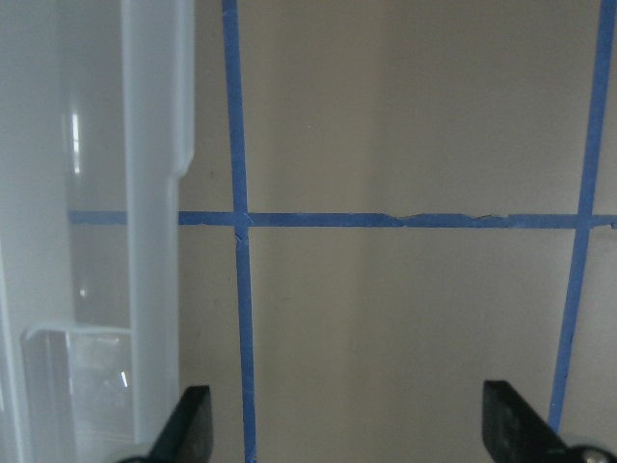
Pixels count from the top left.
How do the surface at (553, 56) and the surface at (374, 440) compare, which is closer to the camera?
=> Going with the surface at (553, 56).
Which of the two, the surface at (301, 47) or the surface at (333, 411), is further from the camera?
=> Farther: the surface at (333, 411)
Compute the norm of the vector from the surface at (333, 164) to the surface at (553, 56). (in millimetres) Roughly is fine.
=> They're about 156 mm apart.
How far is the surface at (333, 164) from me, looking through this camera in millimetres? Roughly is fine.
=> Approximately 307 mm.
